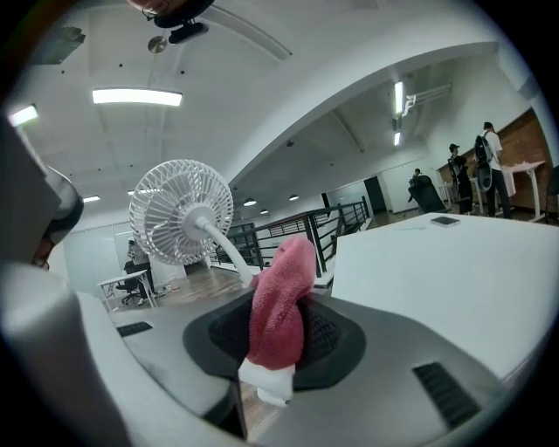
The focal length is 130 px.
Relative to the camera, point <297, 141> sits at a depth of 3.6 m.
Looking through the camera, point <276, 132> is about 1.7 m away.
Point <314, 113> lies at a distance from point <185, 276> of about 5.6 m.
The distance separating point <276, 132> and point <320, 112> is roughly 0.7 m.
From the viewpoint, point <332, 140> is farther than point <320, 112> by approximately 2.6 m.
